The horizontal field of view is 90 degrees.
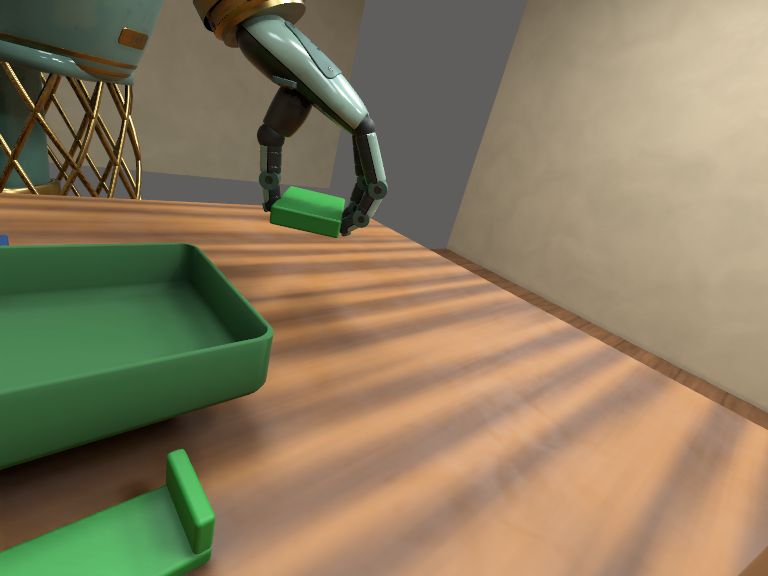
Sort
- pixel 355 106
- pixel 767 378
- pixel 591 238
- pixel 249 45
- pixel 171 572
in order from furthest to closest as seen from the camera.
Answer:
pixel 591 238 → pixel 767 378 → pixel 355 106 → pixel 249 45 → pixel 171 572

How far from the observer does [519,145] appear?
3.617 m

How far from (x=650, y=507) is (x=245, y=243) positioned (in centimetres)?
42.3

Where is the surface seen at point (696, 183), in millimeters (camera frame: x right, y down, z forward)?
(2205, -737, 2719)

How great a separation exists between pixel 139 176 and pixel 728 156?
134.03 inches

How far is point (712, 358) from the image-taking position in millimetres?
2752

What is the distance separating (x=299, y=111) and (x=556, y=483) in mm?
286

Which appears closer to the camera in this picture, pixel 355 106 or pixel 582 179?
pixel 355 106

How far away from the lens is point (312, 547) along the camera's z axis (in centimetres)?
16.0

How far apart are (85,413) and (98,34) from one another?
0.649 m

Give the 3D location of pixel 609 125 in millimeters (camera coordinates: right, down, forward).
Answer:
(1796, -1294, 3069)

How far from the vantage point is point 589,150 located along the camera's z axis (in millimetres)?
3192

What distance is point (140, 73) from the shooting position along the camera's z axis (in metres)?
3.751

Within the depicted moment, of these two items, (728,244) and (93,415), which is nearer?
(93,415)

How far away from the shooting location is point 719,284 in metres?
2.685

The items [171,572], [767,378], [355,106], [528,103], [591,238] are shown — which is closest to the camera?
[171,572]

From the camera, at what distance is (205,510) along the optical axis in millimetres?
137

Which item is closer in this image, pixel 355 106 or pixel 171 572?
pixel 171 572

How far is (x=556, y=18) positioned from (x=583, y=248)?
1966mm

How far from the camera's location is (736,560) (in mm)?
208

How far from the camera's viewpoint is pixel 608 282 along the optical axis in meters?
3.188

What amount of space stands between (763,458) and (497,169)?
12.537 ft

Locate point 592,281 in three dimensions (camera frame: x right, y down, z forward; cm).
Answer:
(177.2, -5.5, 327.6)
